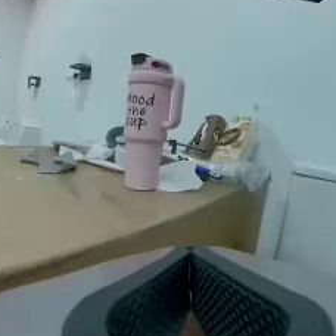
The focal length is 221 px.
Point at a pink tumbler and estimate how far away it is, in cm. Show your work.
Location: (146, 121)
Edge pixels: (126, 121), (178, 125)
Apparent span = √((178 − 126)² + (125 − 121)²) = 52 px
Physical span ≈ 10.2 cm
Distance = focal length × physical span ÷ apparent span = 221 × 10.2 ÷ 52 = 43.3 cm
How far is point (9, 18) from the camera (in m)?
2.50
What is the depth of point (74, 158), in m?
0.56
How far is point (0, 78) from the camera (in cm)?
254.9
